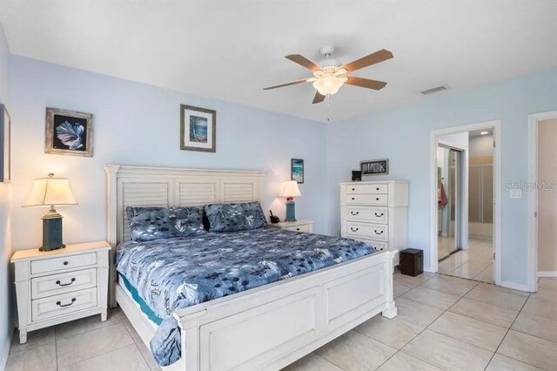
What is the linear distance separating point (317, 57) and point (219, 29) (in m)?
0.98

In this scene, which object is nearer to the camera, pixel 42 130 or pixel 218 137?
pixel 42 130

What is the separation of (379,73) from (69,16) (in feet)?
9.51

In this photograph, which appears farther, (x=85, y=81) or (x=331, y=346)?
(x=85, y=81)

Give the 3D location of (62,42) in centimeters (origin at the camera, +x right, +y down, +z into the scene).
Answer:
(-189, -125, 245)

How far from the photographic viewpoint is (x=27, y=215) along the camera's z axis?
268cm

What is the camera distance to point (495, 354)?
6.86ft

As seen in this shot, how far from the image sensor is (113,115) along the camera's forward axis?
317 centimetres

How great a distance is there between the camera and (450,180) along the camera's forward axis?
17.5 feet

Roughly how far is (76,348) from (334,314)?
2.07 m

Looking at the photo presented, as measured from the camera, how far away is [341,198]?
477 centimetres

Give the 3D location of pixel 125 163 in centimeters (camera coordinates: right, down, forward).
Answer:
(-176, -26, 324)

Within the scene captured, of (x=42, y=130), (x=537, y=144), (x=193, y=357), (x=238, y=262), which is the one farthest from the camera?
(x=537, y=144)

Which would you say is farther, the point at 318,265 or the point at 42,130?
the point at 42,130

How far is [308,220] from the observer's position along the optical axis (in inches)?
189

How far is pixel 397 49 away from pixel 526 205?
8.07 feet

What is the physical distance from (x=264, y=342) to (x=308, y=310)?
0.41 metres

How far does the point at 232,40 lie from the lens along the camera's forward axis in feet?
8.05

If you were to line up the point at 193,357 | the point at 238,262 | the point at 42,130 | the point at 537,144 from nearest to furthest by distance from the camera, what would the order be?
the point at 193,357 → the point at 238,262 → the point at 42,130 → the point at 537,144

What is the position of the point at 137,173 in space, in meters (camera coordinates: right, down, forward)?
(-1.62, -0.13, 3.21)

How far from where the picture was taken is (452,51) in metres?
2.70

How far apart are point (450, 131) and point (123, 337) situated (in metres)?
4.52

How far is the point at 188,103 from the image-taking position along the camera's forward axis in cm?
373
